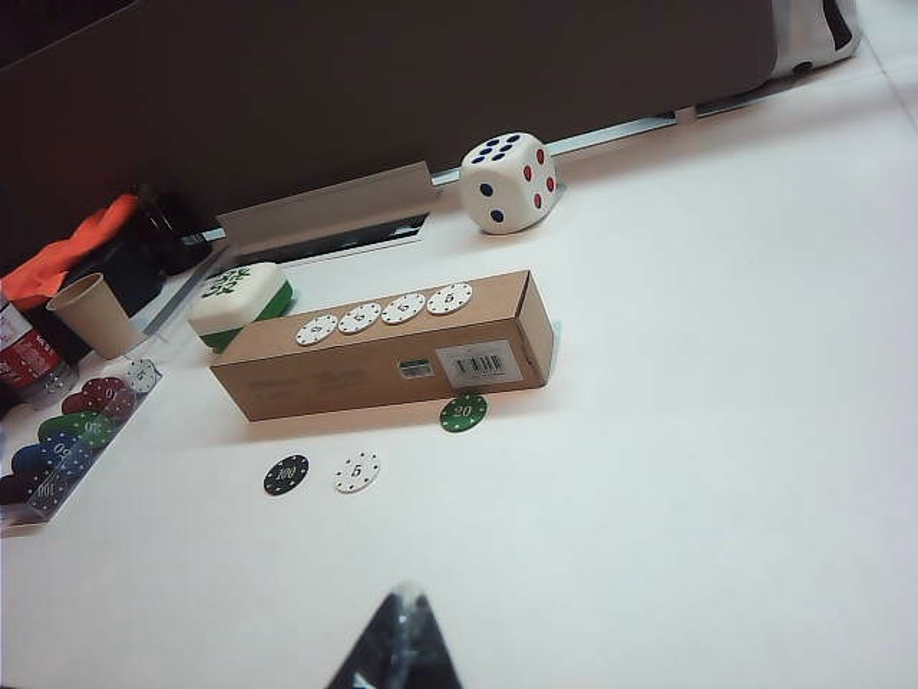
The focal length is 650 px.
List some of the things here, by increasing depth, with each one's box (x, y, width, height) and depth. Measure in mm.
brown cardboard box: [211, 271, 343, 150]; 478 mm
white poker chip: [334, 452, 48, 42]; 495 mm
green poker chip: [440, 393, 48, 39]; 505 mm
white poker chip: [426, 283, 47, 33]; 510 mm
white poker chip: [382, 293, 44, 31]; 527 mm
black poker chip: [264, 455, 44, 40]; 529 mm
white poker chip: [339, 303, 43, 31]; 544 mm
white poker chip: [295, 314, 44, 32]; 555 mm
black poker chip: [0, 475, 32, 30]; 605 mm
black poker chip: [29, 472, 43, 40]; 615 mm
clear poker chip tray: [0, 357, 162, 177]; 628 mm
blue poker chip: [10, 444, 45, 31]; 630 mm
large white die: [460, 132, 98, 102]; 673 mm
red poker chip: [82, 378, 44, 33]; 689 mm
red poker chip: [62, 392, 36, 23]; 690 mm
red poker chip: [99, 388, 39, 33]; 705 mm
white poker chip: [125, 359, 36, 34]; 744 mm
plastic bottle red label: [0, 304, 60, 85]; 776 mm
brown paper cup: [46, 273, 97, 86]; 812 mm
orange cloth: [0, 194, 138, 116]; 897 mm

